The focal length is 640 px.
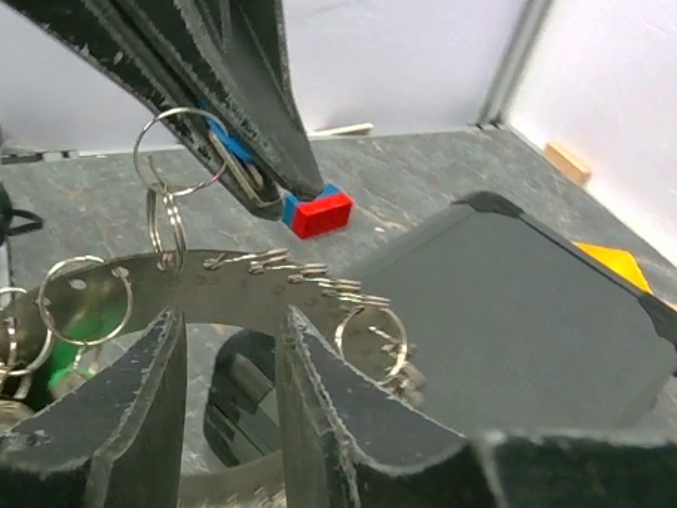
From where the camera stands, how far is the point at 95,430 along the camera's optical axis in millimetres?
75

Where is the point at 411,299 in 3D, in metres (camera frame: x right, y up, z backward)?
(0.050, -0.032, -0.474)

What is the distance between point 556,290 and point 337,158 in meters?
0.365

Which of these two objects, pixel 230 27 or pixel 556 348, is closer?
pixel 230 27

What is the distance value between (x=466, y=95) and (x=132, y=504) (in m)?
0.999

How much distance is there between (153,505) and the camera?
88 millimetres

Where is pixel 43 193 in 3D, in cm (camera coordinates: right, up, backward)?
(-30.8, 6.3, -63.4)

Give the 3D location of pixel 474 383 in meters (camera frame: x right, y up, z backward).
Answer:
(0.085, -0.083, -0.432)

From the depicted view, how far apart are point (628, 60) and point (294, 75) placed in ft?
1.341

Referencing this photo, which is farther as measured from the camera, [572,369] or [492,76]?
[492,76]

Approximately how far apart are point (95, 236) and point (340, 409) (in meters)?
0.567

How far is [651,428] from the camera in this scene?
1.903 feet

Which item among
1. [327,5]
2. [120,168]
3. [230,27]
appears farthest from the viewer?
[327,5]

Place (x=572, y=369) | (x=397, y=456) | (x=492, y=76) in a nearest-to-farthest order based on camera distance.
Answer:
(x=397, y=456), (x=572, y=369), (x=492, y=76)

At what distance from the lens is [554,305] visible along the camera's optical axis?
51.1cm

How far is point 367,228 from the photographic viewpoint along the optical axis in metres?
0.711

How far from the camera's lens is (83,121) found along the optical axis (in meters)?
0.751

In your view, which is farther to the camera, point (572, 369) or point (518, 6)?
point (518, 6)

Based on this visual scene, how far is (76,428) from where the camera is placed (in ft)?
0.246

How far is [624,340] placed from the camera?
1.646 feet

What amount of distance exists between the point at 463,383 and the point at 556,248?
0.189 meters

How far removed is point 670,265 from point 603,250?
12.6 centimetres

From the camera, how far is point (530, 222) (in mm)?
583
